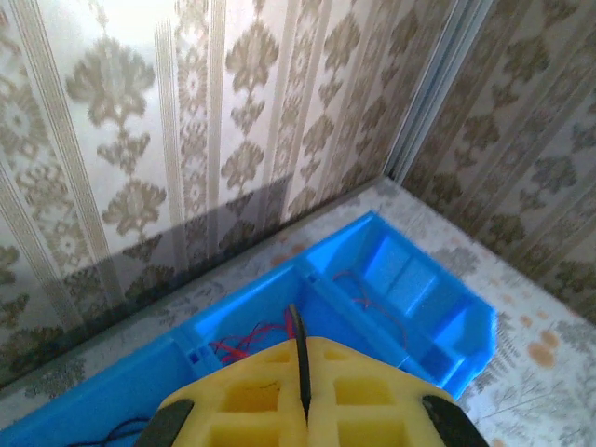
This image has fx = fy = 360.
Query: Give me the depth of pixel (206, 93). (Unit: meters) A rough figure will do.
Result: 0.35 meters
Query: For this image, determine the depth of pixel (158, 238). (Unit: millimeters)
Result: 433 millimeters
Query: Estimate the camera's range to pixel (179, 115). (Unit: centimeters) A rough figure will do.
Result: 35 centimeters
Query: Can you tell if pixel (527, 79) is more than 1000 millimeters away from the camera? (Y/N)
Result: N
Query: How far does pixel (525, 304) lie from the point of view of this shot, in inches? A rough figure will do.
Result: 24 inches
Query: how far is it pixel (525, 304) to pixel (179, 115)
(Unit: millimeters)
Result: 606 millimeters
